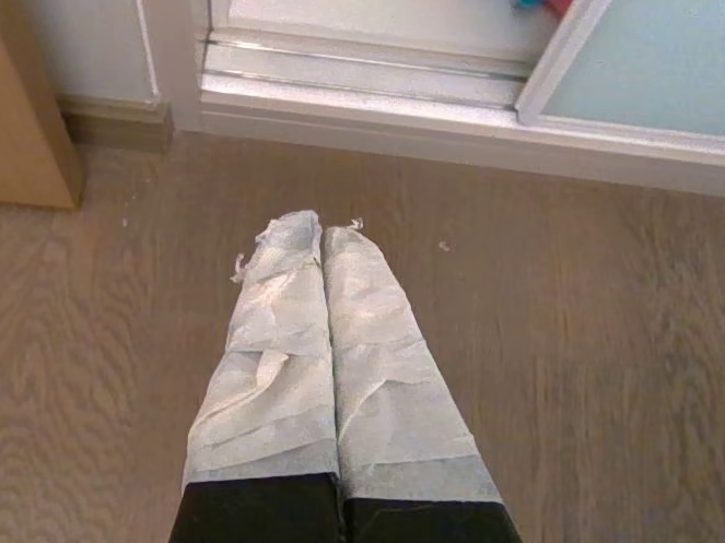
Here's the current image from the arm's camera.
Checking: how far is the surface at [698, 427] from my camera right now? I'd estimate 81.1 cm.
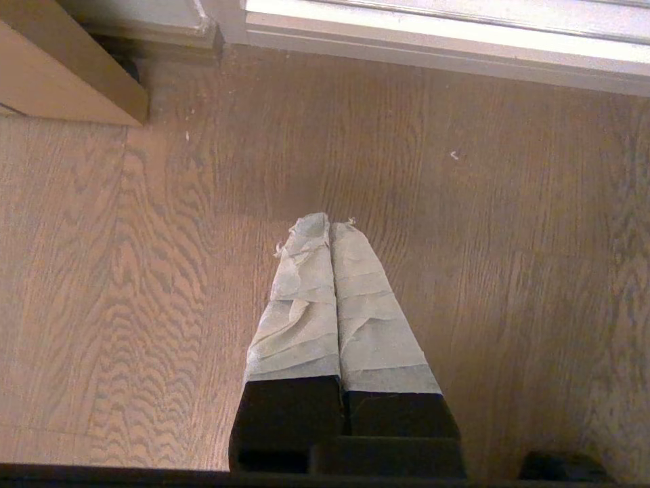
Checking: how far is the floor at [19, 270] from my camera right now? I'd estimate 58.1 cm.
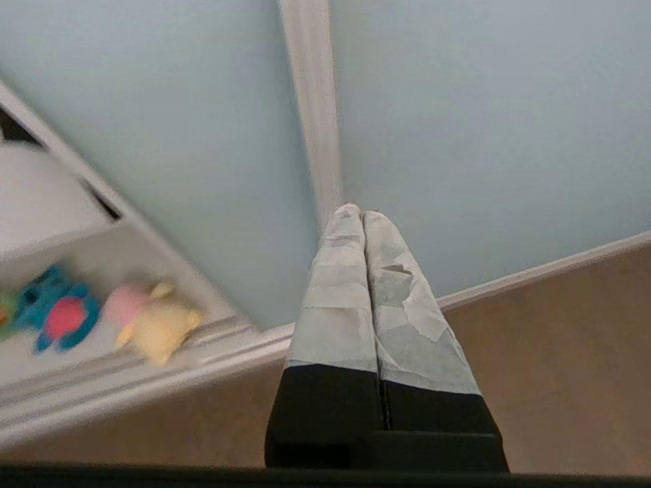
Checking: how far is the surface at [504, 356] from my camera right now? I'd estimate 96.6 cm.
